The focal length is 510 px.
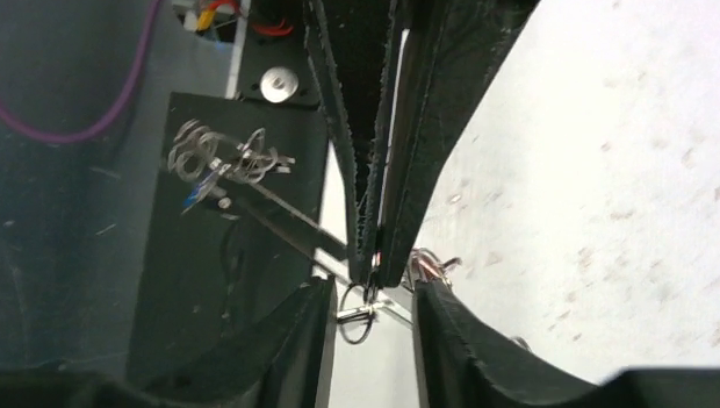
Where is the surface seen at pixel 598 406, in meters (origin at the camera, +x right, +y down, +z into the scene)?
(0.019, 0.016, 0.039)

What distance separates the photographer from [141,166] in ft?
1.373

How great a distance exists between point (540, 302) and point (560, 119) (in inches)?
6.34

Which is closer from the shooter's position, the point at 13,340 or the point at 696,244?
the point at 13,340

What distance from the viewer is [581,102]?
1.447ft

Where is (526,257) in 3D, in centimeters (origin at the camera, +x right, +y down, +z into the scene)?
(14.1, 4.5, 41.7)

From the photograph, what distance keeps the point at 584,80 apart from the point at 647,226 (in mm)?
139

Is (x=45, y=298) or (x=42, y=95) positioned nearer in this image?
(x=45, y=298)

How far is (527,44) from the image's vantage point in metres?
0.448

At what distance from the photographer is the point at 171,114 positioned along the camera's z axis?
42.3 cm

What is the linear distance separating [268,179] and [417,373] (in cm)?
27.4

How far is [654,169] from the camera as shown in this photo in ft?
1.424

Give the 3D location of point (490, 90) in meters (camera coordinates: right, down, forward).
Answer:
(0.115, -0.099, 0.440)

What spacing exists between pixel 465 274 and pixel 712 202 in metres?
0.235

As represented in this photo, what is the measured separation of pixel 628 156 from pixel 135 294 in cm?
43.1

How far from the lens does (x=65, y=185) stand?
0.415 meters

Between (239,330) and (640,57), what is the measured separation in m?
0.423

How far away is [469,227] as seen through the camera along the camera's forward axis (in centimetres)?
42.0

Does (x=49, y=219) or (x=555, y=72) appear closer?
(x=49, y=219)

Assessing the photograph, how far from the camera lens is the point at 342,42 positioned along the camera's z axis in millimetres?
100

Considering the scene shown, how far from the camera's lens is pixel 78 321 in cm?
39.8
